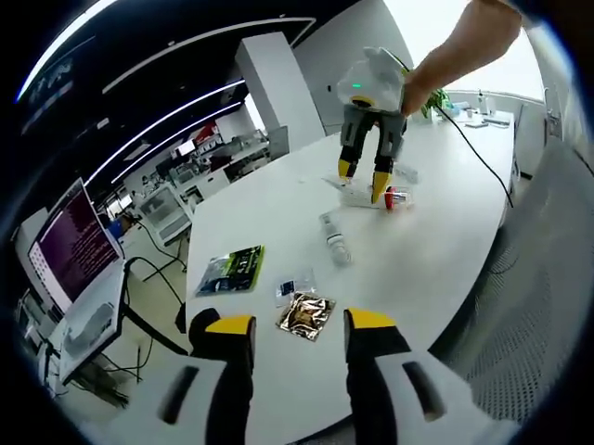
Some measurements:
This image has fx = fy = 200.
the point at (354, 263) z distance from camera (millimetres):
290
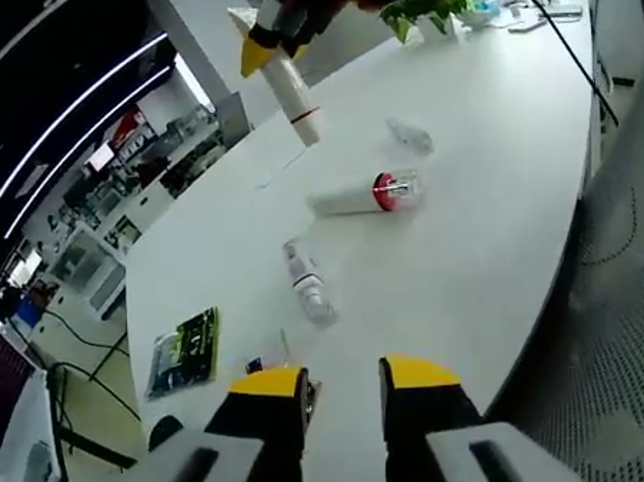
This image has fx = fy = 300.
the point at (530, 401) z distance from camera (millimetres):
148
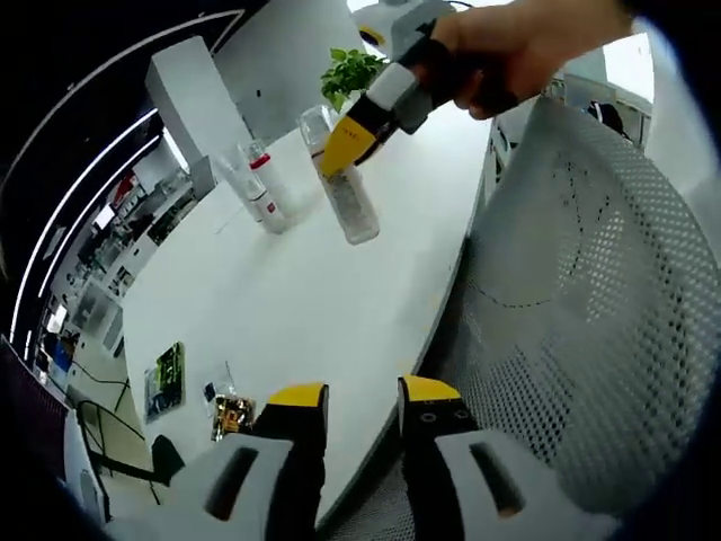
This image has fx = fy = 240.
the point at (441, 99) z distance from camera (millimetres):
151
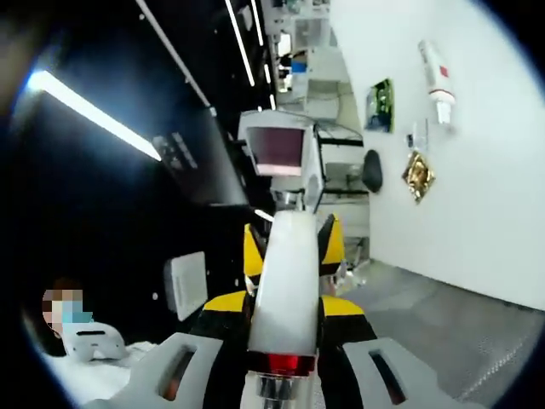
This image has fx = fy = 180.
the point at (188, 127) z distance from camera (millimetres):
503
